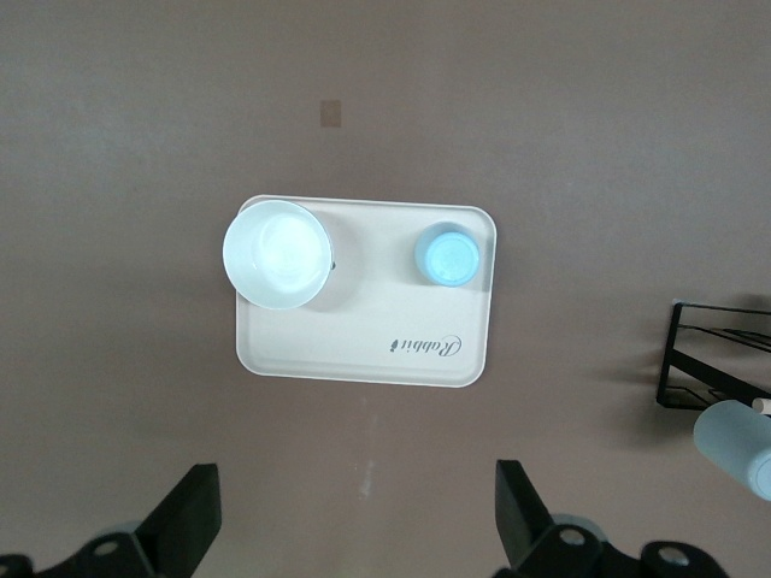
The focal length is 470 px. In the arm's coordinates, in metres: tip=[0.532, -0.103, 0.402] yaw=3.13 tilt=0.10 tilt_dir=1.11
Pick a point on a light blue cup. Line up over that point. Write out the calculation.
Light blue cup: pixel (446, 247)
Where the gripper would land: (395, 285)
Gap right in the image ~ 0.054 m
Gap up in the image ~ 0.052 m
Image right, in the arm's axes = (cos(yaw), sin(yaw)) = (cos(3.13), sin(3.13)) = (-1.000, 0.012)
Image up, in the arm's axes = (-sin(yaw), cos(yaw)) = (-0.012, -1.000)
Move = gap right * image right + gap up * image up = 0.054 * (-1.000, 0.012) + 0.052 * (-0.012, -1.000) = (-0.055, -0.051) m
Target = tip + move = (0.532, -0.103) + (-0.055, -0.051) = (0.477, -0.154) m
Distance to move = sqrt((-0.055)**2 + (-0.051)**2) = 0.075 m
Lined up already (within 0.02 m)? 0.075 >= 0.02, so no
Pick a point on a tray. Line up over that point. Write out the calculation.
Tray: pixel (378, 325)
Where the gripper would land: (395, 285)
Gap right in the image ~ -0.021 m
Gap up in the image ~ -0.050 m
Image right, in the arm's axes = (cos(yaw), sin(yaw)) = (cos(3.13), sin(3.13)) = (-1.000, 0.012)
Image up, in the arm's axes = (-sin(yaw), cos(yaw)) = (-0.012, -1.000)
Move = gap right * image right + gap up * image up = -0.021 * (-1.000, 0.012) + (-0.050) * (-0.012, -1.000) = (0.022, 0.050) m
Target = tip + move = (0.532, -0.103) + (0.022, 0.050) = (0.554, -0.053) m
Distance to move = sqrt(0.022**2 + 0.050**2) = 0.055 m
Lined up already (within 0.02 m)? 0.055 >= 0.02, so no
